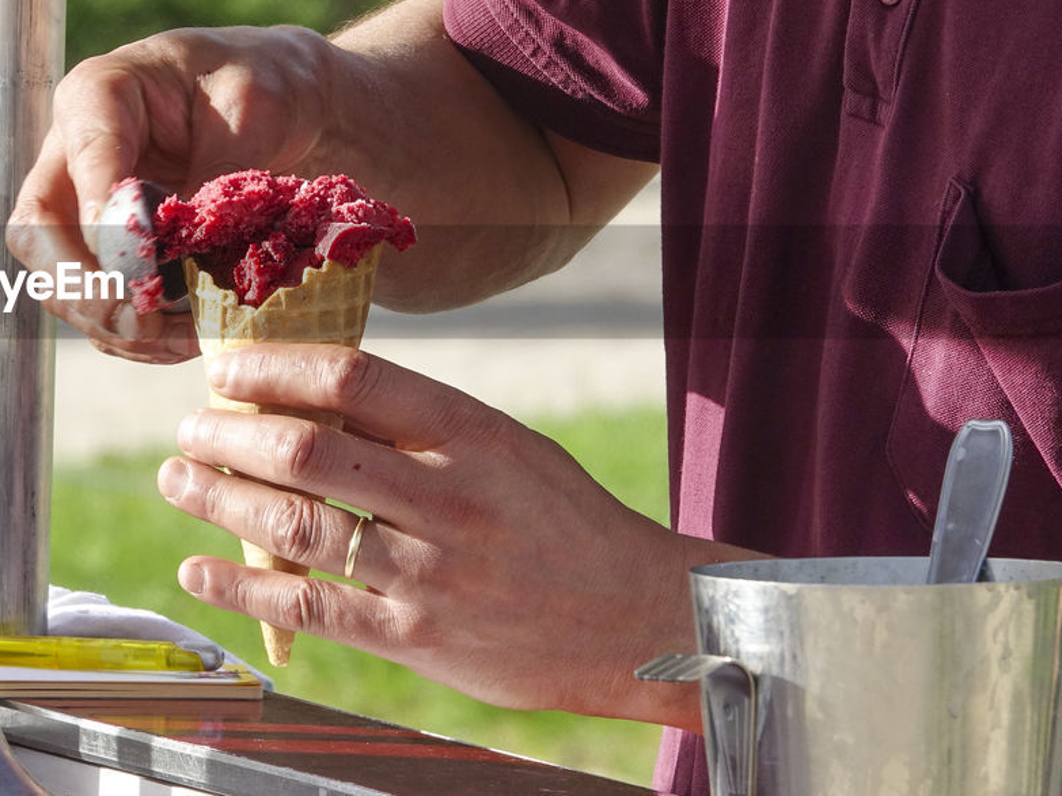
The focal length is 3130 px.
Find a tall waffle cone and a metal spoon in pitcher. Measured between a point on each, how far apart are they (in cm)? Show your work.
Tall waffle cone: pixel (284, 323), depth ~ 104.6 cm
Metal spoon in pitcher: pixel (970, 500), depth ~ 80.3 cm
Offset across the image ~ 17.4 cm
Depth offset = 104.6 - 80.3 = 24.3 cm
Distance = sqrt(offset across the image**2 + depth offset**2) = sqrt(17.4**2 + 24.3**2) = 29.9 cm
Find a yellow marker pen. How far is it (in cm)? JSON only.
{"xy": [67, 654], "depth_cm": 102.7}
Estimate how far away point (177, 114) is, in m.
1.189
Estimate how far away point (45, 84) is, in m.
1.090
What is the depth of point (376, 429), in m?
0.998
